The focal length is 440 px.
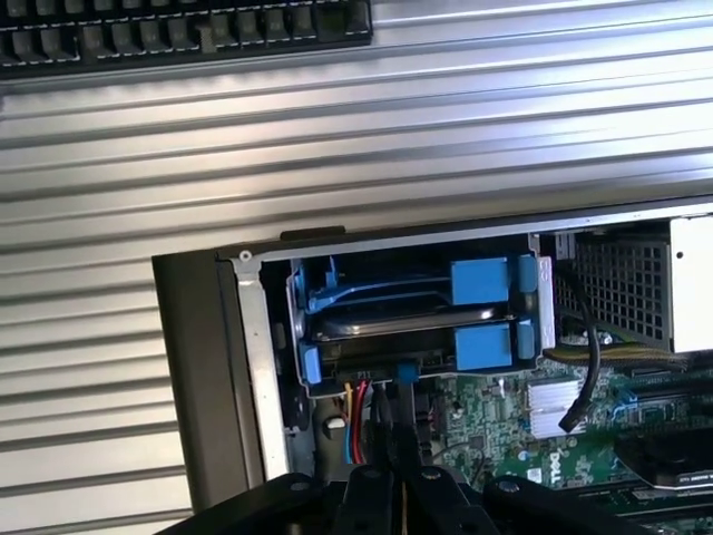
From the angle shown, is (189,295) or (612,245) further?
(612,245)

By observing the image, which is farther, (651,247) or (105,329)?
(105,329)

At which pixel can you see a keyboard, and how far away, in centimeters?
[179,27], 30.5 centimeters

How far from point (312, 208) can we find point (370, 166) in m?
0.058

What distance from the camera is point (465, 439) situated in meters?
0.359

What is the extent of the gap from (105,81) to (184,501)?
354mm

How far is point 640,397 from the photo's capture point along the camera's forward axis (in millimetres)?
349

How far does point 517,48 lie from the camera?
0.353 m

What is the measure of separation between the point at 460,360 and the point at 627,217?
0.098 meters

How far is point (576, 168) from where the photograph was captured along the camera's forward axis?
365 mm

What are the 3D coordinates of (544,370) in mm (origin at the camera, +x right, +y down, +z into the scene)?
(154, 80, 356)

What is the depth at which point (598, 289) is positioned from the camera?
25.6 cm

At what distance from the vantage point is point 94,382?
1.204ft

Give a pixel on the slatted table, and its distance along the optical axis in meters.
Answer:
[390, 146], 0.357 meters

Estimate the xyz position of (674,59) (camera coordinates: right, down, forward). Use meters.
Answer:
(0.264, -0.176, 0.359)

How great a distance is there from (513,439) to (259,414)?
9.90 inches

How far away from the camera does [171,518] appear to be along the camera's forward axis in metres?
0.380

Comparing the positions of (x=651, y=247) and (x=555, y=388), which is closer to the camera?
(x=651, y=247)

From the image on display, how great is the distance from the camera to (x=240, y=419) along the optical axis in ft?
0.636
